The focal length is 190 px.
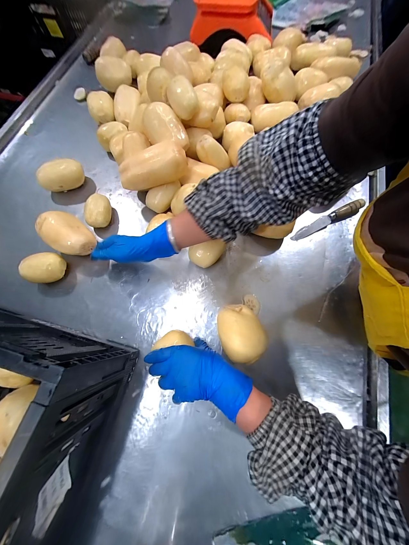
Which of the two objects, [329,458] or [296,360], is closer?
[329,458]

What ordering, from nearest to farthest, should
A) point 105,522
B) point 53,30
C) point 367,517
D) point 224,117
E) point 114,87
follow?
point 367,517 → point 105,522 → point 224,117 → point 114,87 → point 53,30

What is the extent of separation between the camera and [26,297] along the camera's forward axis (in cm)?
43.3

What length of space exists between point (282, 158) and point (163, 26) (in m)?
1.161

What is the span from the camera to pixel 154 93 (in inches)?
19.59

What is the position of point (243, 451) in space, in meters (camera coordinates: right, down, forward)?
(0.071, 0.325, 0.339)

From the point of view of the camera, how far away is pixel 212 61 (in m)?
0.624

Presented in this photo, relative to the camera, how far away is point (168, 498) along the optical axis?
1.063 feet

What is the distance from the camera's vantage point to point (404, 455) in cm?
18.2

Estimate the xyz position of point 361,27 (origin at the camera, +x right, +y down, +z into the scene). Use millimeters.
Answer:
(636, -996, 759)

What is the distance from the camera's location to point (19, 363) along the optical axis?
0.182 meters

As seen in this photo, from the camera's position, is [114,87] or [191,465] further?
[114,87]

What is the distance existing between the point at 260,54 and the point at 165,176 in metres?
0.594

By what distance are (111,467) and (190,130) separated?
2.484 ft

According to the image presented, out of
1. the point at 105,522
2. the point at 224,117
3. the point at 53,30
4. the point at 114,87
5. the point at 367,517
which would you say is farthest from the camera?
the point at 53,30

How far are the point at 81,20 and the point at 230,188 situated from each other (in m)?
1.614

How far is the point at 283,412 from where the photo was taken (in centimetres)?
23.4

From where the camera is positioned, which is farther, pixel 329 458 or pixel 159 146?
pixel 159 146

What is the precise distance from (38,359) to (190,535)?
0.391 meters

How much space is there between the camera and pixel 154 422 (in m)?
0.355

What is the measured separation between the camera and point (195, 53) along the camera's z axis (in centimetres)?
65.8

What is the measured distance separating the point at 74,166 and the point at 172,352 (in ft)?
1.764

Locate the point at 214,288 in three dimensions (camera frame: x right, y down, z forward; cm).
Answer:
(2.4, 3.7, 43.2)
